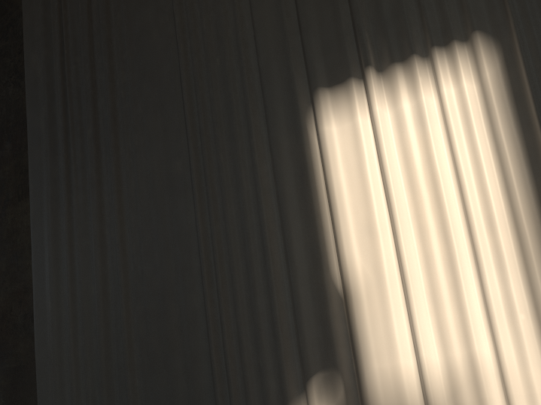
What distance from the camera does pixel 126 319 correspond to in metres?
7.46

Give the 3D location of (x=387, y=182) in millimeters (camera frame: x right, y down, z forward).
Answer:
(1109, -185, 6414)

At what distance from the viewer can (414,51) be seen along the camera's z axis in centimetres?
667

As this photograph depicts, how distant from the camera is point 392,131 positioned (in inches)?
261

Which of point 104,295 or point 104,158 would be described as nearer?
point 104,295

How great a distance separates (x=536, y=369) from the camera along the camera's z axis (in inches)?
218

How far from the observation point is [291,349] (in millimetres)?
6579

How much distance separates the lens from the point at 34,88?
9.09 meters

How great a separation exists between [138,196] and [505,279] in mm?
4192

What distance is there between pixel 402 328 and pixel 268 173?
7.21 feet

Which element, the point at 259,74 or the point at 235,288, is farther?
the point at 259,74

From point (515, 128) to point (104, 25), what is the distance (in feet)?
17.3

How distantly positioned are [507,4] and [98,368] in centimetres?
575

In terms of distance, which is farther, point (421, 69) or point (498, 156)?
point (421, 69)

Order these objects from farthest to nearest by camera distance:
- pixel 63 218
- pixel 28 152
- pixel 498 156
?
pixel 28 152 > pixel 63 218 > pixel 498 156

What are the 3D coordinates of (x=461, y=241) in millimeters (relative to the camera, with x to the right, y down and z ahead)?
(1718, 360, 6088)

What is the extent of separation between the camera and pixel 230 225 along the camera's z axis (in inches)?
281

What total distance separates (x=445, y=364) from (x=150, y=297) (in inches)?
130

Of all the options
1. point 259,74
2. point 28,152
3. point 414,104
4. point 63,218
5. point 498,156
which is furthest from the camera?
point 28,152

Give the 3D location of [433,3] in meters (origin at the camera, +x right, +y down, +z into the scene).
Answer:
(1.57, -1.92, 6.72)

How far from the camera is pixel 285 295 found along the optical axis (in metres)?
6.75

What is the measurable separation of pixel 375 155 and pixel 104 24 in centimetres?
420

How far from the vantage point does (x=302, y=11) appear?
7324 millimetres
